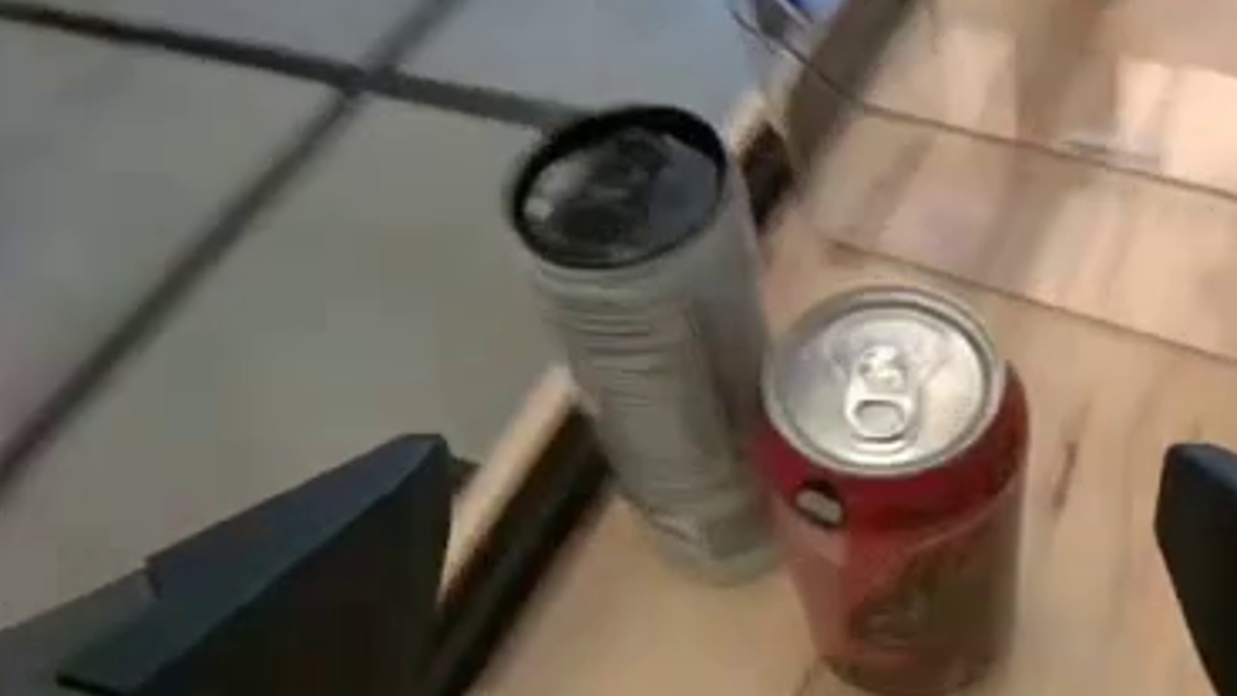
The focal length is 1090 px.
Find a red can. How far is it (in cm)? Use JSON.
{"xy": [892, 438], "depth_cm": 24.0}
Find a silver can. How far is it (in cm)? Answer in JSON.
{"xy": [630, 223], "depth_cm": 25.1}
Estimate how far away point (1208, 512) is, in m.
0.098
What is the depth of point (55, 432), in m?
1.609
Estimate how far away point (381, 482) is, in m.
0.092
